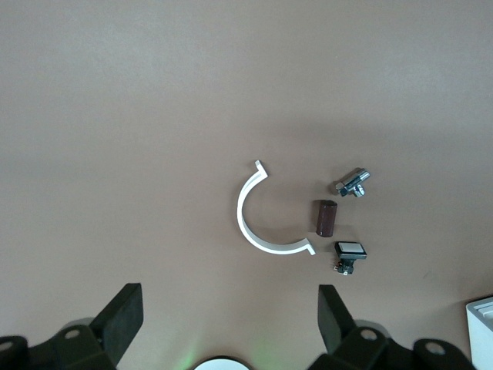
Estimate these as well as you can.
[request] In the approach direction, what's the distance between the fingertips and the brown cylinder? Use a full sentence.
[reply] The along-axis distance from the fingertips to the brown cylinder works out to 35 cm.
[request] Tell me whether the jaws would still fall short of the white curved plastic clip once pushed 20 cm along their axis. Reply YES or NO.
[reply] YES
[request] Gripper needs to go left or right to reach the brown cylinder? Use a full sentence.
[reply] In this image, the brown cylinder sits on the gripper's right.
